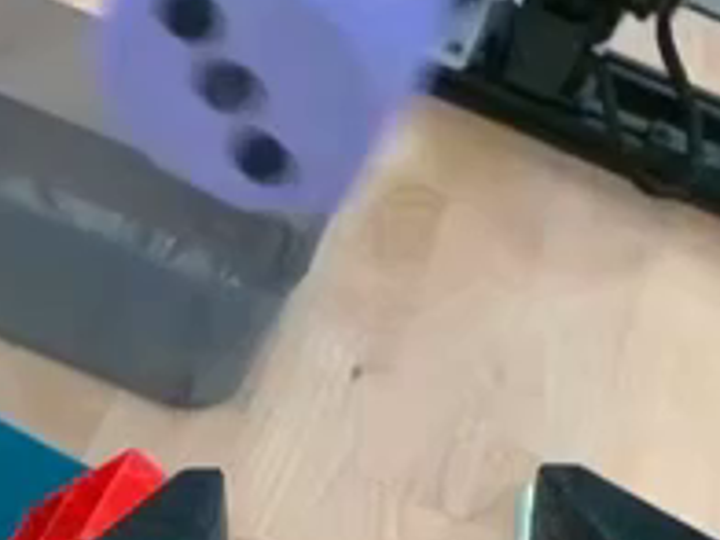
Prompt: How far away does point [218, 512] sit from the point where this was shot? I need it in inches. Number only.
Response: 4

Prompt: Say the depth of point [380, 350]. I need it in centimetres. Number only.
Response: 49

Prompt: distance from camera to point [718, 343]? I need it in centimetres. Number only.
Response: 56

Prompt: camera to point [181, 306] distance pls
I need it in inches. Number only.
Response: 16

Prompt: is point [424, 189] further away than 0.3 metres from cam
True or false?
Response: True

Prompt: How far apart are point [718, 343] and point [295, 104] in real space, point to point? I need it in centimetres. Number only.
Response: 33

